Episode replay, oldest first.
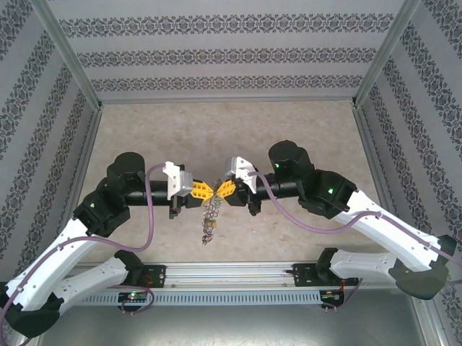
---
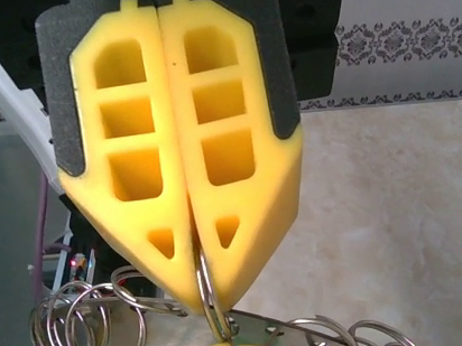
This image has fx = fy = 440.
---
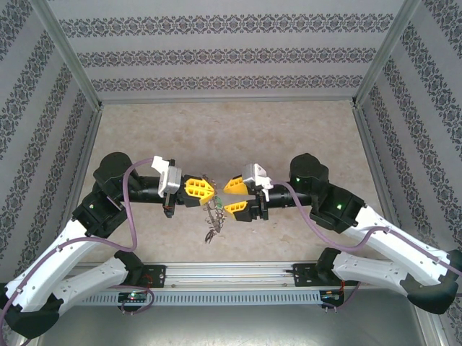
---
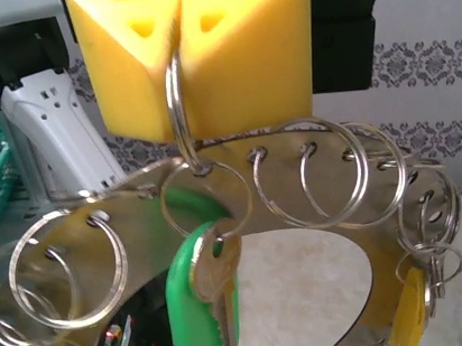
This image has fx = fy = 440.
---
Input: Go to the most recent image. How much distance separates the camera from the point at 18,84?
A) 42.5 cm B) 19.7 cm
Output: A) 42.5 cm
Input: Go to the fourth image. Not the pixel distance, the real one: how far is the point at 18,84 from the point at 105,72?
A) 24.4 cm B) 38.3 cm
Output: B) 38.3 cm
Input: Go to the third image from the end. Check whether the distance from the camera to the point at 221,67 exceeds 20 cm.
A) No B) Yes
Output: A) No
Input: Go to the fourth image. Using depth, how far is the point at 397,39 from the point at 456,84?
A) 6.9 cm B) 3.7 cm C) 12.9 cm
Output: C) 12.9 cm
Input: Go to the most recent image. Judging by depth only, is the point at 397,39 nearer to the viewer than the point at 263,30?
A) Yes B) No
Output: B) No
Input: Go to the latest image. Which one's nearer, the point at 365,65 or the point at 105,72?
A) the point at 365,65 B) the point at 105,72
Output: B) the point at 105,72
